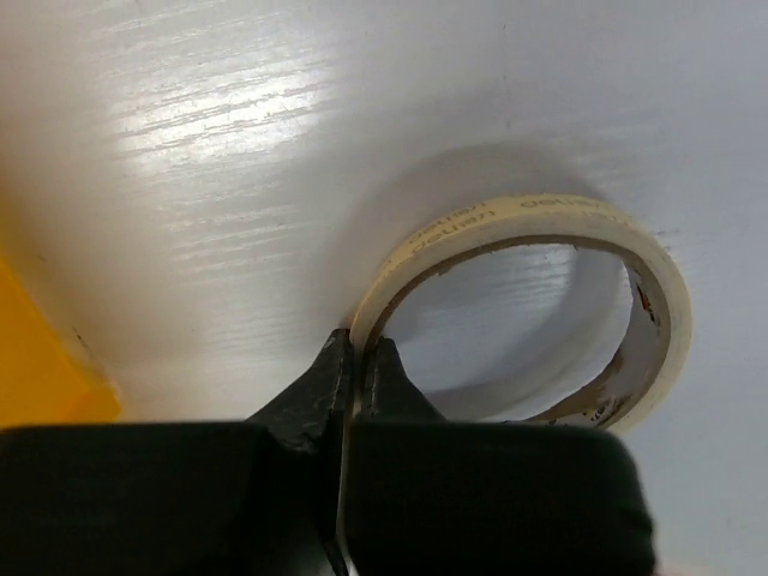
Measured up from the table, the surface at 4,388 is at 3.1 cm.
